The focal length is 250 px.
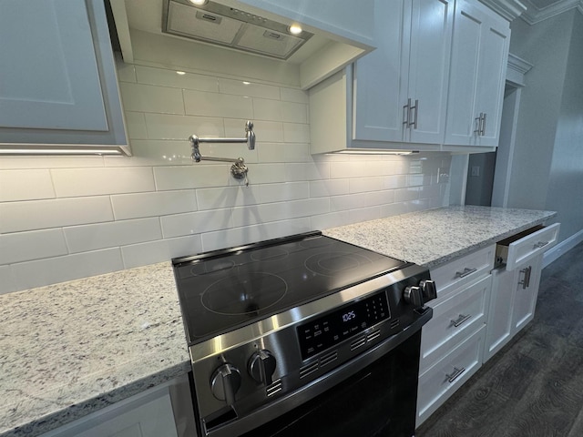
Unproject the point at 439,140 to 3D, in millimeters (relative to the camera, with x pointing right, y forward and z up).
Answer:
(804, 1332, 423)

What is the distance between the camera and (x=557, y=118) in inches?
94.3

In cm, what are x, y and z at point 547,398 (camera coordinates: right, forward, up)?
(135, 129, -95)

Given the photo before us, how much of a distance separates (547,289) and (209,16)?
3416 millimetres

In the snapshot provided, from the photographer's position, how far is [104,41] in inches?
22.5

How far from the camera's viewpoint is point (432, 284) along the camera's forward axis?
0.81 m

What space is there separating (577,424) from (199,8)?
233 centimetres

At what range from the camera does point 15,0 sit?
490mm

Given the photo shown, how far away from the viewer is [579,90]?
264 cm

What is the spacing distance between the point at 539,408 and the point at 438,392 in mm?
590

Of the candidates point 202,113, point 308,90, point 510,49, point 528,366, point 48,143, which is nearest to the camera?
point 48,143

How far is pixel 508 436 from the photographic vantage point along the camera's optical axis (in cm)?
113

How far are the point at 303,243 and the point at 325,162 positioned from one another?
47 cm

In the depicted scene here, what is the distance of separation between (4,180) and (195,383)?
879 millimetres

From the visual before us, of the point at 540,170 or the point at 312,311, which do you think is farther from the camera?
the point at 540,170

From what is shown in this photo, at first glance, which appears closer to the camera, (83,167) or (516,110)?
(83,167)

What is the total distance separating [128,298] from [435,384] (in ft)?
4.34

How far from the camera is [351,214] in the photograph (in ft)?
4.94

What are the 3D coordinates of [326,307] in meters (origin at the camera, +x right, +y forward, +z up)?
(0.09, 0.64, -0.23)

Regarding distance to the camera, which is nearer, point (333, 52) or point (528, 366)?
point (333, 52)

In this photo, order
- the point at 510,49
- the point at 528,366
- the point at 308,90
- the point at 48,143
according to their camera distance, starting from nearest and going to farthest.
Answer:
the point at 48,143 < the point at 308,90 < the point at 528,366 < the point at 510,49

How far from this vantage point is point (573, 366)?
1.48 metres

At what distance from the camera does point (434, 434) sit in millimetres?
1144
